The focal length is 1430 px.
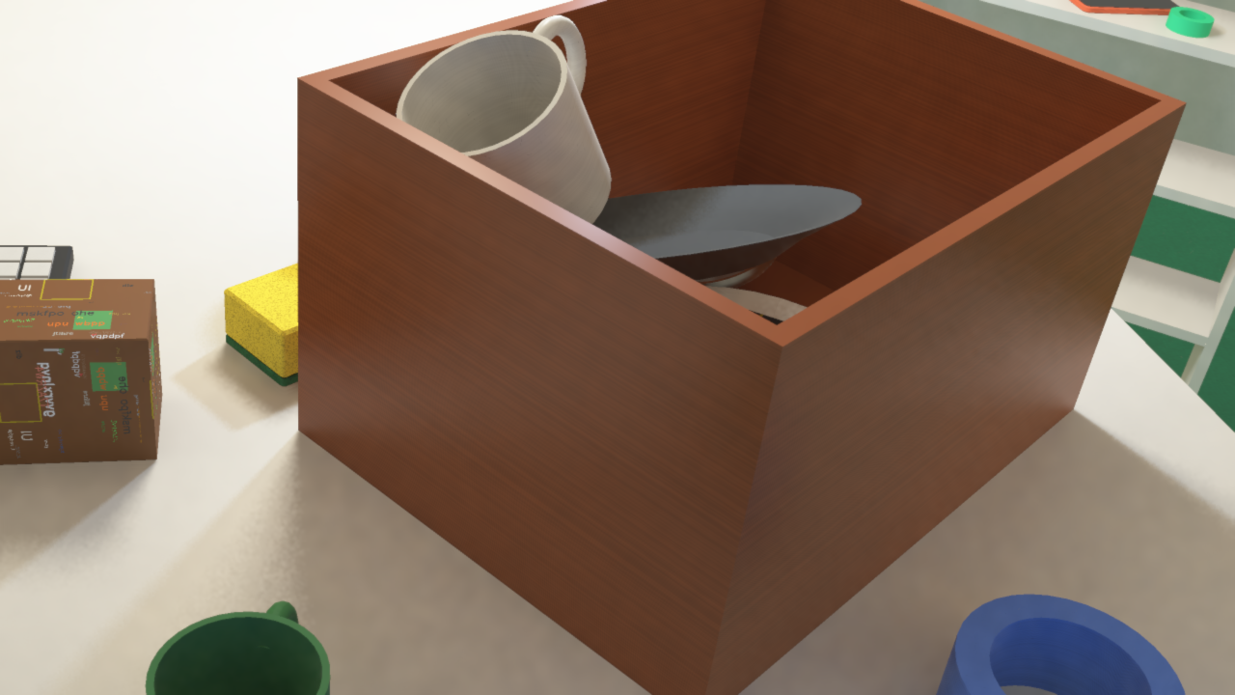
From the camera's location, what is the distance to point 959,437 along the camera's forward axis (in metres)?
0.79

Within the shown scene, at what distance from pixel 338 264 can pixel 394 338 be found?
50 millimetres

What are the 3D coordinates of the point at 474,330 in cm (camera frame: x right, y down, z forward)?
(-6.9, -0.8, 68.7)

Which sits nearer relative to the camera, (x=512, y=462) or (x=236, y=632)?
(x=236, y=632)

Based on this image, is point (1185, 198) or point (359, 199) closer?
point (359, 199)

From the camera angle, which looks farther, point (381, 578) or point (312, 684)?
point (381, 578)

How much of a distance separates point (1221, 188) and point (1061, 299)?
1.16m

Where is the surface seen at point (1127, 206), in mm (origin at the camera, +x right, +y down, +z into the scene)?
(295, -82, 829)

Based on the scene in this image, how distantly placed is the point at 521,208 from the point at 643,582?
0.601ft

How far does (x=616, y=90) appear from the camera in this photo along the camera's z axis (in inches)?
35.36

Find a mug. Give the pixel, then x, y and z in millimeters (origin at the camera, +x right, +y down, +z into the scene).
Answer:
[507, 98], at (-58, -131, 758)

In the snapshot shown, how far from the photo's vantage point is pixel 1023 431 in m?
0.88

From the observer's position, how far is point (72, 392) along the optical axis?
0.76 metres

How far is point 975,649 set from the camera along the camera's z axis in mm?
680

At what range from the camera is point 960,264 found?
26.26 inches

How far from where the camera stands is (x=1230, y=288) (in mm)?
1842

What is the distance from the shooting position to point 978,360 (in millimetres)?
751

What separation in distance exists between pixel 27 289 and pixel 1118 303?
1.53 meters
